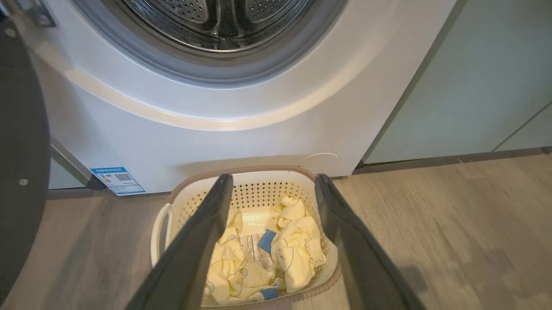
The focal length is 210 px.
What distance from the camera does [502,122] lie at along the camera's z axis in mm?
470

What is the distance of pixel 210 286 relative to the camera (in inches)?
13.87

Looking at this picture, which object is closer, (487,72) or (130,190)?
(487,72)

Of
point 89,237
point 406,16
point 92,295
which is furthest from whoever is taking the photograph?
point 89,237

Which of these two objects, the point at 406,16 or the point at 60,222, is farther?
the point at 60,222

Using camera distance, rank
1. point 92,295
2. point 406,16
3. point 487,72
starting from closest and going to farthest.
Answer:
point 406,16, point 487,72, point 92,295

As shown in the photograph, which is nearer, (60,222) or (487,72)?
(487,72)

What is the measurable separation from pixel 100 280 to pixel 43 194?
295mm

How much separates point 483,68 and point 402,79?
14.5 cm

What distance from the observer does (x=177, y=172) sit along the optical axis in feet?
1.474

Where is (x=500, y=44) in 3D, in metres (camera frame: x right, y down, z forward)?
(0.341, -0.162, 0.297)

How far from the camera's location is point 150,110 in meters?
0.326

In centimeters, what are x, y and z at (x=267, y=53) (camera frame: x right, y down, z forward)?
(-1.0, -13.8, 29.8)

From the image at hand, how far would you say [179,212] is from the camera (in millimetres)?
396

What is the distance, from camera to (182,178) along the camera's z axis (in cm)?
47.0

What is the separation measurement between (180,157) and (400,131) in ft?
1.467

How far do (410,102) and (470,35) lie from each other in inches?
4.87

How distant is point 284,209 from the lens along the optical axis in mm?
443

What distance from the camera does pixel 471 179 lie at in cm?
62.4

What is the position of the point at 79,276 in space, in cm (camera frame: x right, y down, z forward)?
(-41.2, 26.4, 42.3)

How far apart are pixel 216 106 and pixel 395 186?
52.6cm

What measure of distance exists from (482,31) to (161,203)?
0.693 meters

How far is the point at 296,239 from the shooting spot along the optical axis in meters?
0.387
